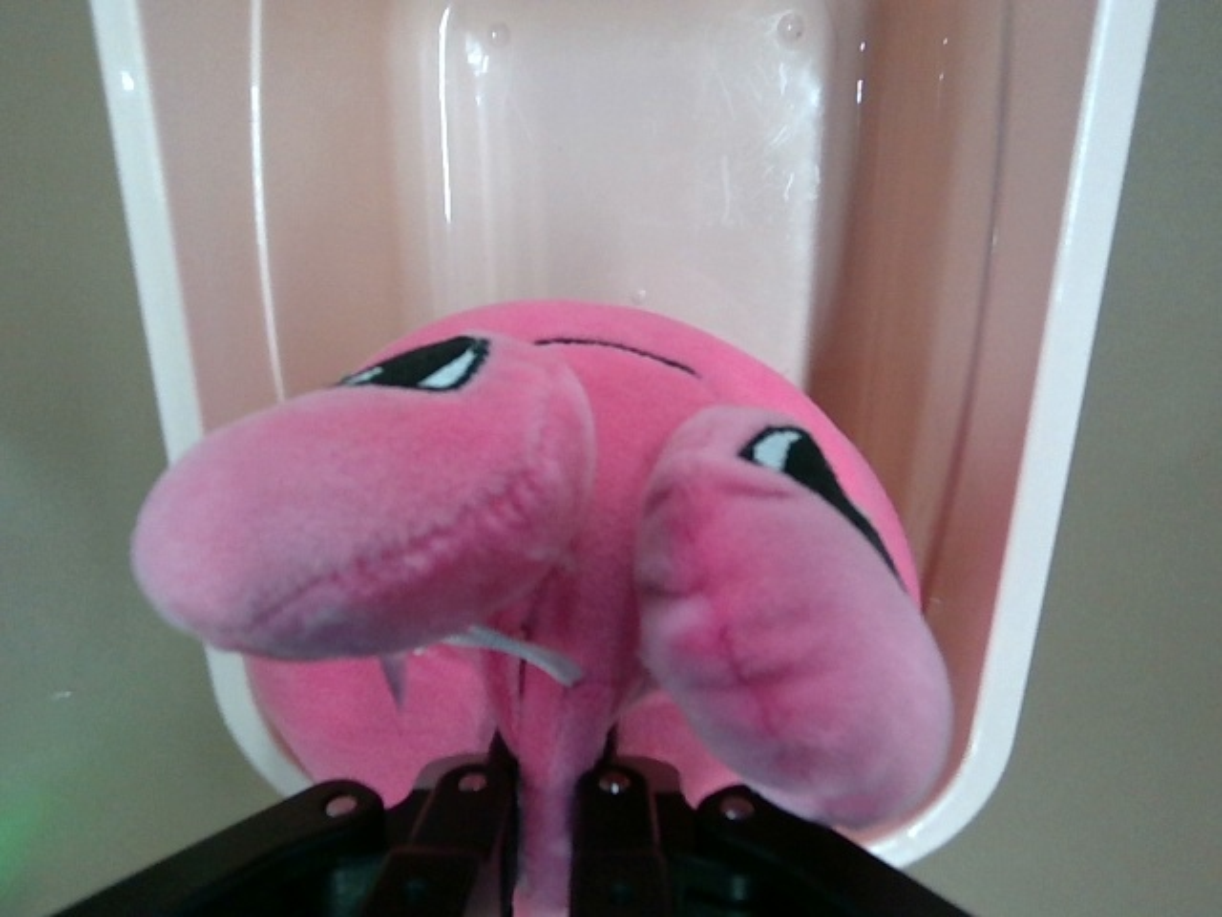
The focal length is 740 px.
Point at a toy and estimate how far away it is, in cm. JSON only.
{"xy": [566, 524], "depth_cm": 12.3}
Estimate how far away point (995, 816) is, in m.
0.37
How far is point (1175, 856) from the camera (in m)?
0.37
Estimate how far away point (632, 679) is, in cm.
13.2
